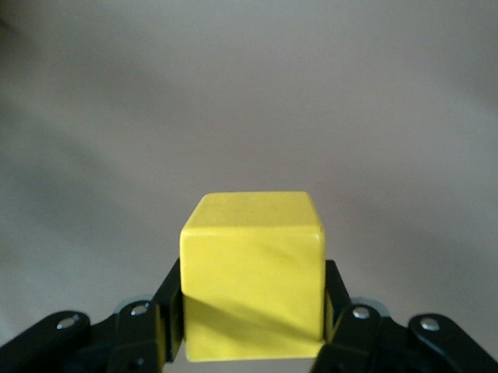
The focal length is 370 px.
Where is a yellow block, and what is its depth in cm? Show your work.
Position in the image: (250, 245)
Endpoints: (180, 278), (324, 273)
Apparent size = sqrt((324 - 180)^2 + (278 - 273)^2) = 144 px
Actual size ≈ 4.9 cm
Distance = focal length * actual size / apparent size = 370 * 4.9 / 144 = 12.6 cm
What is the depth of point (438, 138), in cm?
45.2
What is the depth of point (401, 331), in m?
0.11
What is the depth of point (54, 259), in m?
0.59
